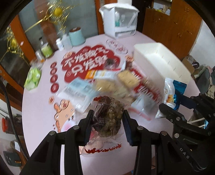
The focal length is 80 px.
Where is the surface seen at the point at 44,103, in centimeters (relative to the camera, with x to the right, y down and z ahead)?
(-31.8, 5.9, 32.7)

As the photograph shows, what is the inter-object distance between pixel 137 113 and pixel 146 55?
391 mm

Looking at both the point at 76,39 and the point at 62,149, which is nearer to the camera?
the point at 62,149

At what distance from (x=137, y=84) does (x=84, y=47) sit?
17.92 inches

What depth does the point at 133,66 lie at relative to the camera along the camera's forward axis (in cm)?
40.9

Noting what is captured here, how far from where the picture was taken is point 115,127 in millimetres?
102

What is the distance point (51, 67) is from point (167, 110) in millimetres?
613

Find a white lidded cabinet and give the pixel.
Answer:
[119, 20]

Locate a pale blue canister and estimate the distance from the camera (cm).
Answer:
(76,36), 47.2 cm

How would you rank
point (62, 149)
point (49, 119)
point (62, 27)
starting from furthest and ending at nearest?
1. point (62, 27)
2. point (49, 119)
3. point (62, 149)

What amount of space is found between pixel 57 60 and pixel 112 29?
0.460 meters

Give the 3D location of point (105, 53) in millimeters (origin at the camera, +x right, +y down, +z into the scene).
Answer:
(-7, -226, 467)

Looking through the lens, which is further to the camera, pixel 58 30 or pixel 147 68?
pixel 58 30

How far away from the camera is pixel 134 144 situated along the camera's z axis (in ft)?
0.199

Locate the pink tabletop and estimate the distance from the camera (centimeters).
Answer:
(40, 102), 33.0 centimeters

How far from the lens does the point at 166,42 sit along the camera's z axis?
1.306 m

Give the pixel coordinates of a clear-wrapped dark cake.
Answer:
(109, 117)

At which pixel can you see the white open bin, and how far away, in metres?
[161, 62], 0.429 metres

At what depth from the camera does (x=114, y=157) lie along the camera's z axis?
219 millimetres

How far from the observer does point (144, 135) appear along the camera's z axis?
6.1 centimetres

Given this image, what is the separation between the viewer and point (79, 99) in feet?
0.926

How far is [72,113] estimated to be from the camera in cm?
30.3
